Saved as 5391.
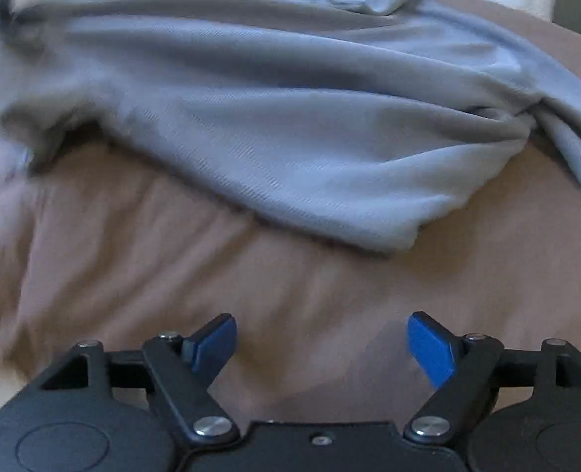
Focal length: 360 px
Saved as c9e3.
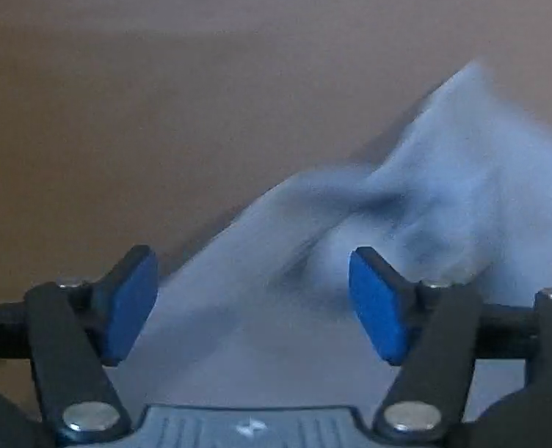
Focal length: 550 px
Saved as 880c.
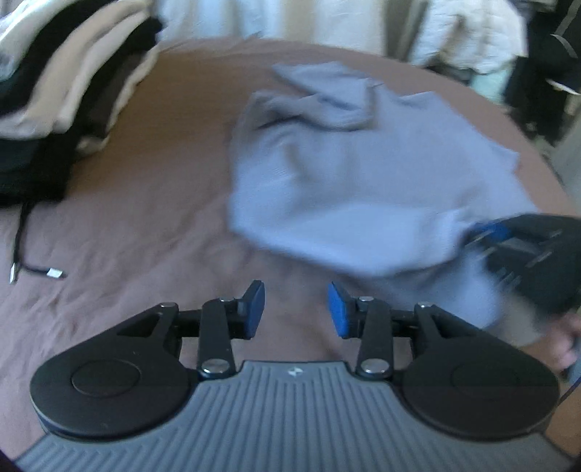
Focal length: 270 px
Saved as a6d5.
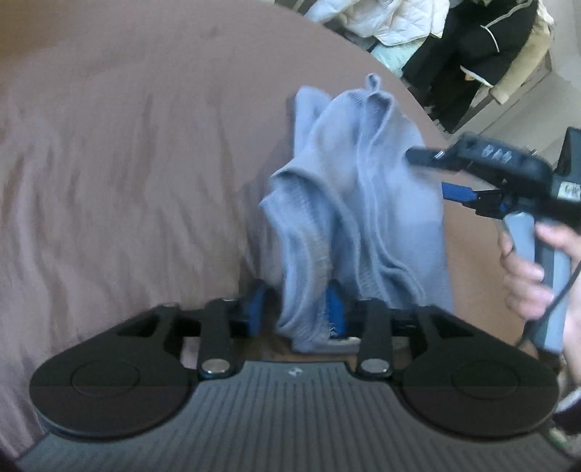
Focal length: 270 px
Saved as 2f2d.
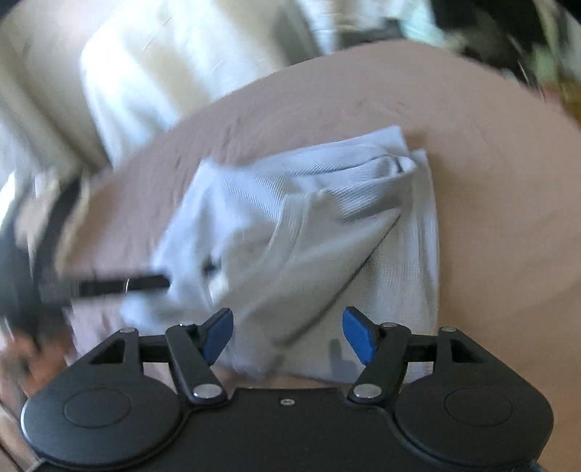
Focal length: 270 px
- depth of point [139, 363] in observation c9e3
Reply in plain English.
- The depth is 17.9 centimeters.
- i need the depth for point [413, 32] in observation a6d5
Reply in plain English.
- About 82.6 centimeters.
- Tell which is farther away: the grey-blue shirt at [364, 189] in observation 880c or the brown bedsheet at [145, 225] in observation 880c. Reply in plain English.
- The grey-blue shirt is further.
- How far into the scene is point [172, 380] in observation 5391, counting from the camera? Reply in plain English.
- Somewhere near 7.2 centimeters.
